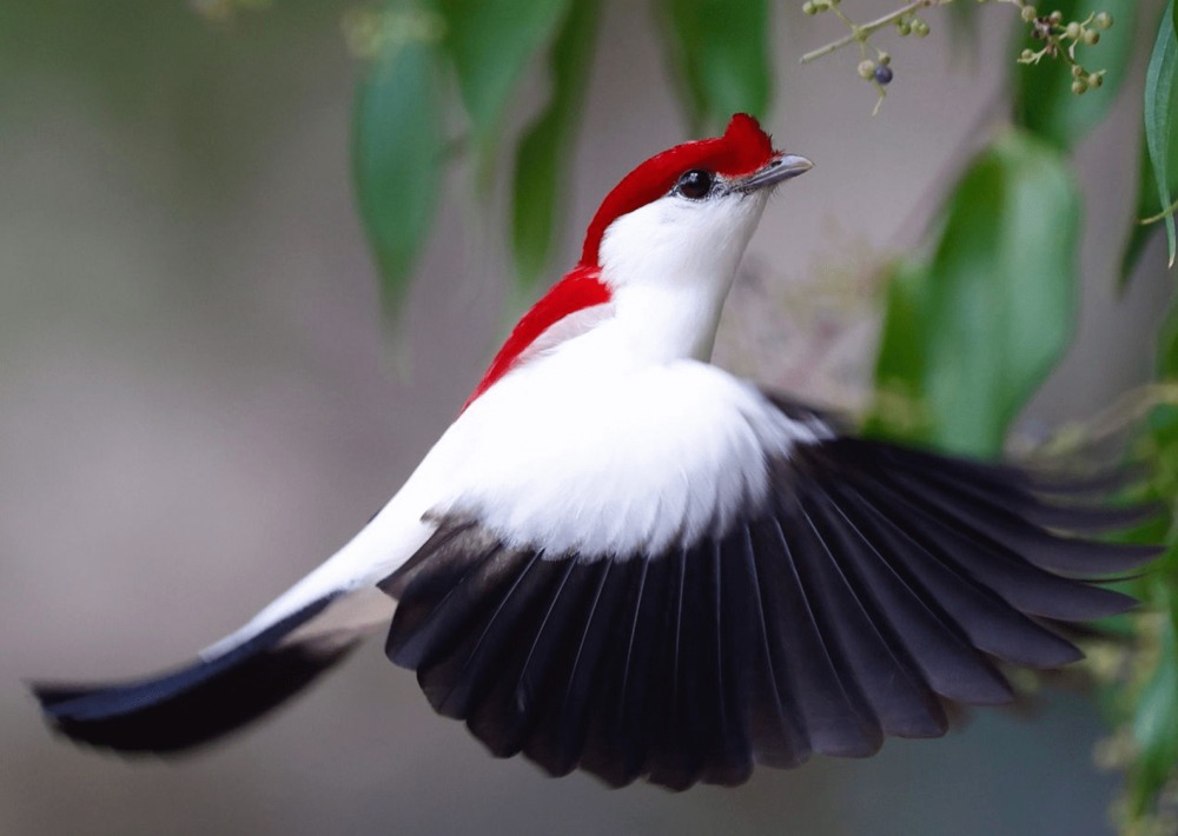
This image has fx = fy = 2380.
A straight line from the bird at [667, 543] to point [682, 536] would be 3 millimetres long.
A straight line from point [893, 685] to point [544, 644] would be 53 millimetres long.
The range from the camera to the bird at [667, 543] is 359 millimetres.
